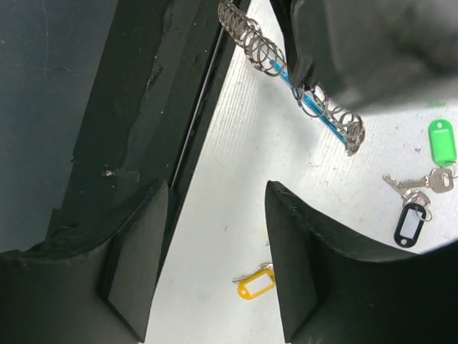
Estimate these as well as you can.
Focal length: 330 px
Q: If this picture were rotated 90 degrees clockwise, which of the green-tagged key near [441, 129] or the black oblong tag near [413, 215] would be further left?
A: the black oblong tag
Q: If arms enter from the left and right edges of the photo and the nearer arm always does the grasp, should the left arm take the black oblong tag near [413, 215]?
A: no
